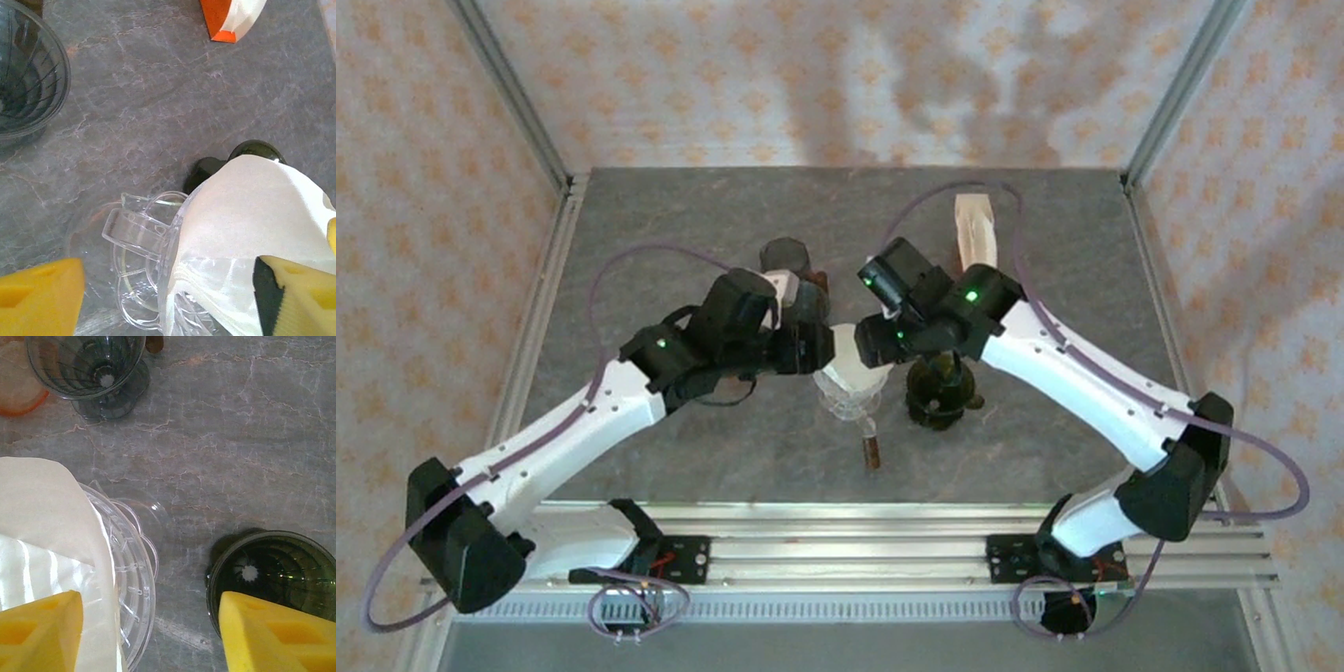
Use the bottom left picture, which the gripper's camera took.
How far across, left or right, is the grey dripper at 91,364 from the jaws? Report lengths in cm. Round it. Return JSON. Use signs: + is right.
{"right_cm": -6}
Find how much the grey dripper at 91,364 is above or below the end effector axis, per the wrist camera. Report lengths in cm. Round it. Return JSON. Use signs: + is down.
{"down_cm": -8}
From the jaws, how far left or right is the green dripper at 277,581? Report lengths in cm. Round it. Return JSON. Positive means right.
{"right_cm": 13}
